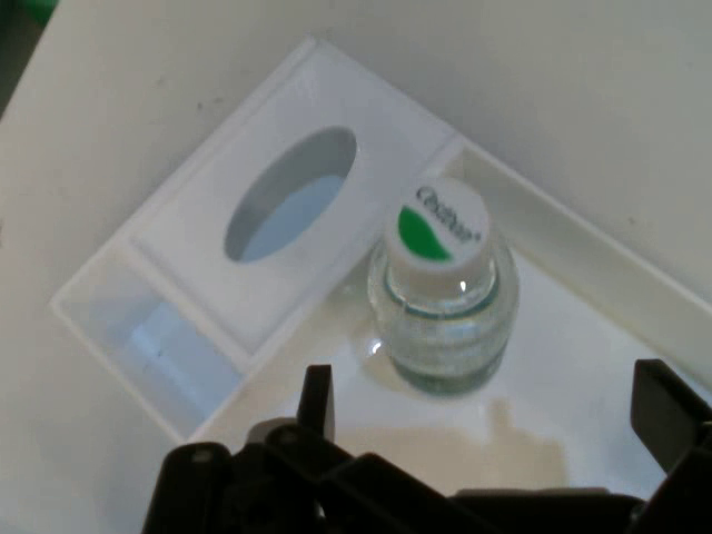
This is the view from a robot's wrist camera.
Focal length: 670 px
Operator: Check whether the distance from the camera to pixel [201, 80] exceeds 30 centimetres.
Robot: yes
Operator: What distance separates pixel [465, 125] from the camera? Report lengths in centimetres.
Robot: 42.7 centimetres.
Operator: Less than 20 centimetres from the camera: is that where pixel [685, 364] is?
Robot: no
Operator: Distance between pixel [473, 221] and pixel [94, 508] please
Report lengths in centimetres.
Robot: My estimate is 29.9 centimetres.
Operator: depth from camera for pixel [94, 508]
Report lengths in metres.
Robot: Looks like 0.380 metres.
